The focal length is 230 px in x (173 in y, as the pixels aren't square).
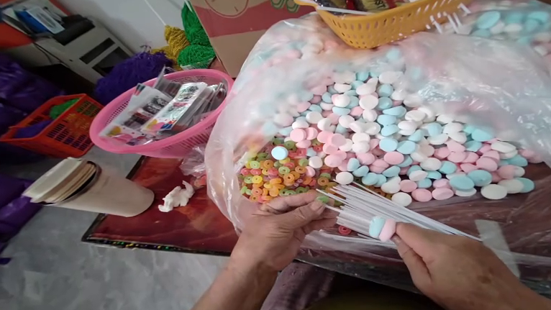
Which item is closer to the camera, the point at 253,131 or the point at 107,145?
the point at 253,131

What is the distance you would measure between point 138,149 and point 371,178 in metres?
0.396

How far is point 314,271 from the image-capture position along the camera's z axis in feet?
1.141

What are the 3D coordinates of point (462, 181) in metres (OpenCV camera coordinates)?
(0.253, 0.047, 0.278)

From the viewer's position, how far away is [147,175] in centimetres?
51.1

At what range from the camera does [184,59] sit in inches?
65.85

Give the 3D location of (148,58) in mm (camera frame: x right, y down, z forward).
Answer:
(-944, -965, 1846)

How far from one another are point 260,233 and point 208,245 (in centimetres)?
18.1

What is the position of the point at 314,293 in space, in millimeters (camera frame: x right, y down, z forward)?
(61, 273, 326)

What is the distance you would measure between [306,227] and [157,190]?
0.337 meters

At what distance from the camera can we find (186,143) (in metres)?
0.415

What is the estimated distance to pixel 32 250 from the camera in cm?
158.3

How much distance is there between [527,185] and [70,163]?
61.5 cm

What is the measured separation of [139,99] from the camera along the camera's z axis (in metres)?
0.458

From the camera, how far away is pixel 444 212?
282mm

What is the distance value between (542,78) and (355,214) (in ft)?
0.896

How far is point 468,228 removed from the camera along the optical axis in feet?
0.860

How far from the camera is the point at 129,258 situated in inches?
47.04

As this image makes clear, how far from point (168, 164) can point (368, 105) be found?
432mm
